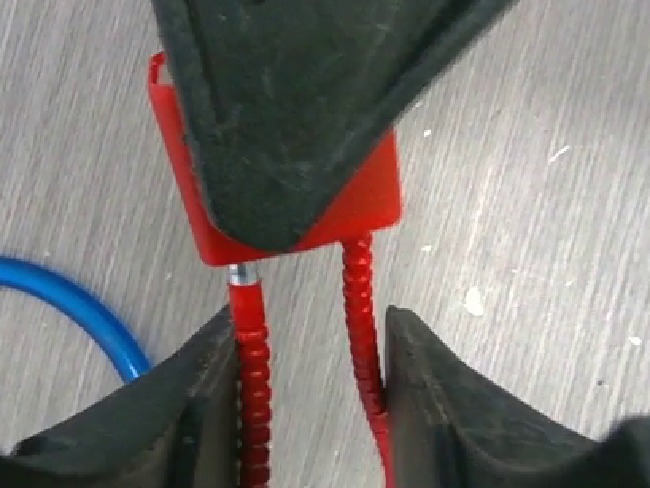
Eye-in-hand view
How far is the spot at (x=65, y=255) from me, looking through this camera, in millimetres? 277 millimetres
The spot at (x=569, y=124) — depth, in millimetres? 264 millimetres
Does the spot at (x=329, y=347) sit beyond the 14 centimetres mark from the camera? yes
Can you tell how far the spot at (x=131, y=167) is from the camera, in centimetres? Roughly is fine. 28 centimetres
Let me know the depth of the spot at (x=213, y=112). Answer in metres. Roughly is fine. 0.08 metres
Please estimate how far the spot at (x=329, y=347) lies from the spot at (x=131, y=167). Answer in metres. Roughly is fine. 0.11 metres
